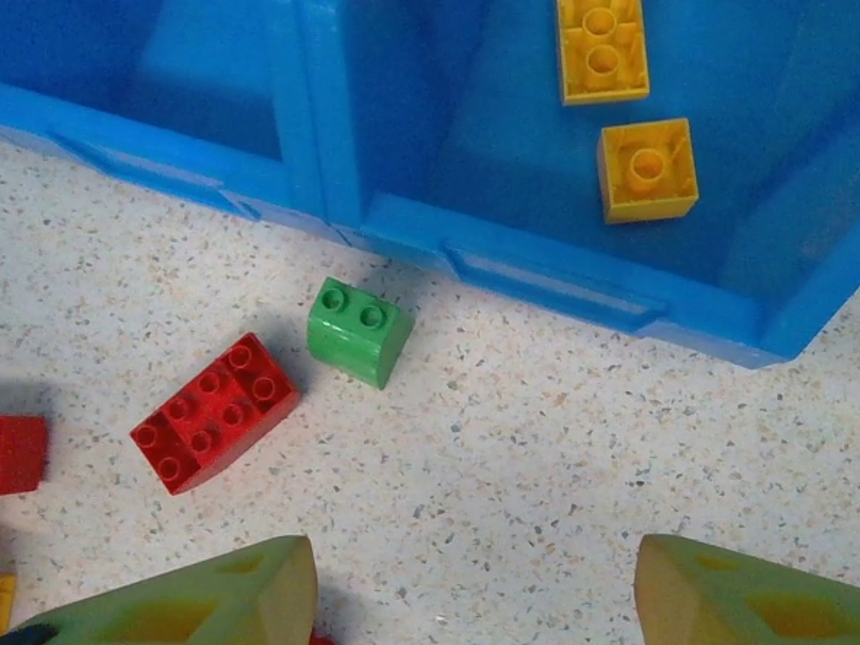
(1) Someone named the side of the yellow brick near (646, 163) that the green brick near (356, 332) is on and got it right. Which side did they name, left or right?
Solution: left
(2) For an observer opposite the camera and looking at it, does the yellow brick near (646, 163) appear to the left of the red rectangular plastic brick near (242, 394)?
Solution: yes
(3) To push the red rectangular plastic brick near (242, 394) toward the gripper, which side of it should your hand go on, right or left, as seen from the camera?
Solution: left
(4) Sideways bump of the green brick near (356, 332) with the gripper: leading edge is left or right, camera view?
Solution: left
